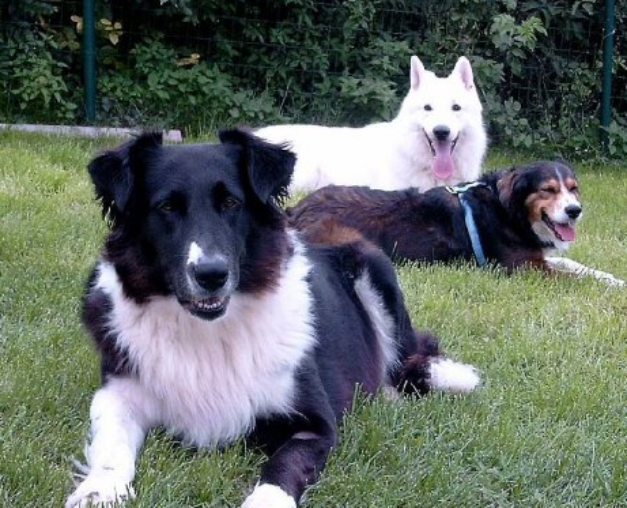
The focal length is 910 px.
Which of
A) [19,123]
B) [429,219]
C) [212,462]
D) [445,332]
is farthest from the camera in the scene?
[19,123]

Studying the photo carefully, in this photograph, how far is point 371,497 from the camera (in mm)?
2750

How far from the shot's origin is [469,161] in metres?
7.97

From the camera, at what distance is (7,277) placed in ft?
15.3

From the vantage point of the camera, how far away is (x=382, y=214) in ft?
20.0

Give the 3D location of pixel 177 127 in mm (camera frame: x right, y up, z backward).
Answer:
(-1433, 1334, -9637)

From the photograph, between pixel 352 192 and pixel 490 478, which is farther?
pixel 352 192

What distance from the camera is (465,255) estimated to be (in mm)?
6016

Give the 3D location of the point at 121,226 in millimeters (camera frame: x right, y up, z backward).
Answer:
(-642, 91, -3069)

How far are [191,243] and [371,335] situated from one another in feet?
4.12

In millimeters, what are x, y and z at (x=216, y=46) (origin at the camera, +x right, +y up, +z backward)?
(-1064, 2279, -10063)

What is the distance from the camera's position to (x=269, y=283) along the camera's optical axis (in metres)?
3.14

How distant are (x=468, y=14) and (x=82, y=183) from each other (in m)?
5.29

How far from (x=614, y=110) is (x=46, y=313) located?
27.3 feet

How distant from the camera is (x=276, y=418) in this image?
3.00 meters

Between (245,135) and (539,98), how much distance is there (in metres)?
8.13

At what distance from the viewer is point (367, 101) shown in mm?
9868

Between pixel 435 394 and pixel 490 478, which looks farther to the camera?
pixel 435 394

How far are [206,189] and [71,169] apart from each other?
4.58m

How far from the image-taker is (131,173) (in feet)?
9.72

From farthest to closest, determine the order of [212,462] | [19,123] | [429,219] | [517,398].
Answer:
[19,123] > [429,219] > [517,398] > [212,462]

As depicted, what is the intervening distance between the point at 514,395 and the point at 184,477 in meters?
1.50

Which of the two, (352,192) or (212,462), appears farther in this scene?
(352,192)
